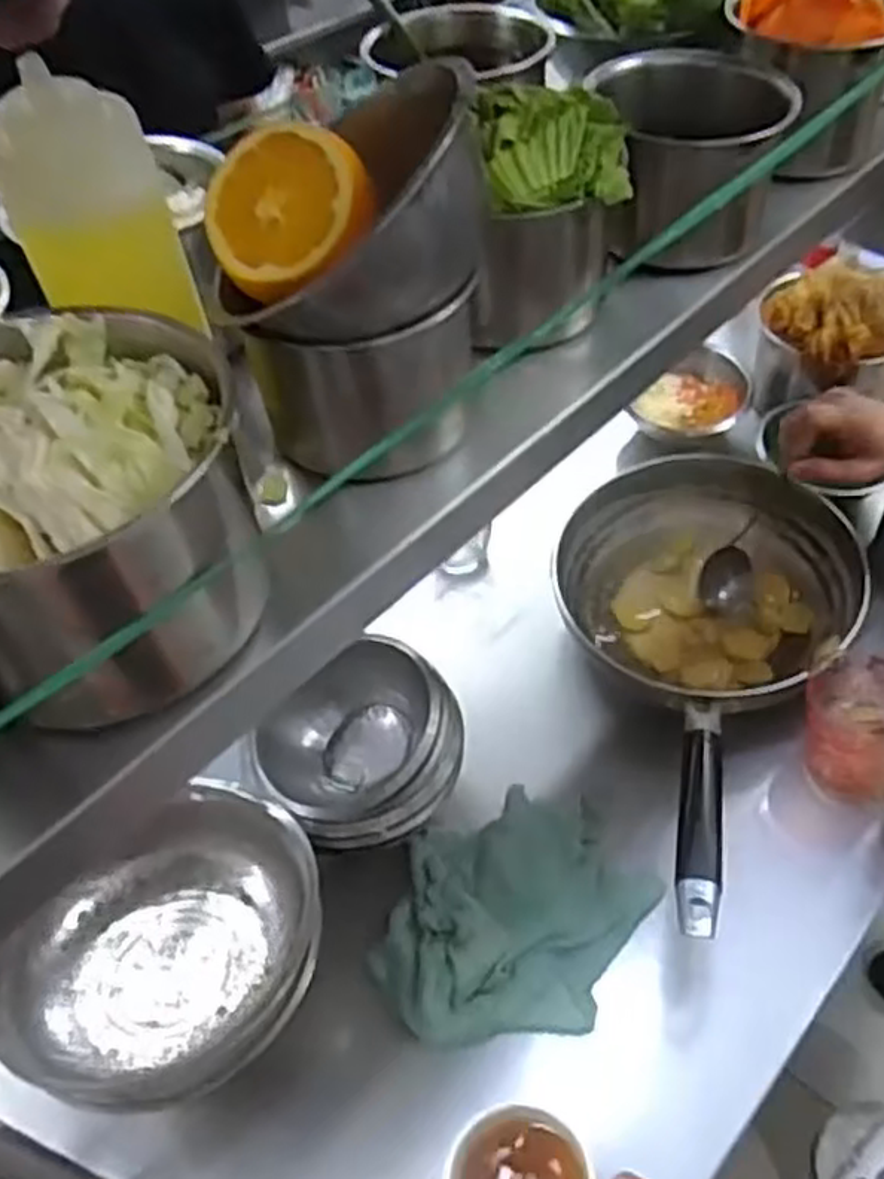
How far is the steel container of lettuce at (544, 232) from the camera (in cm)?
53.6
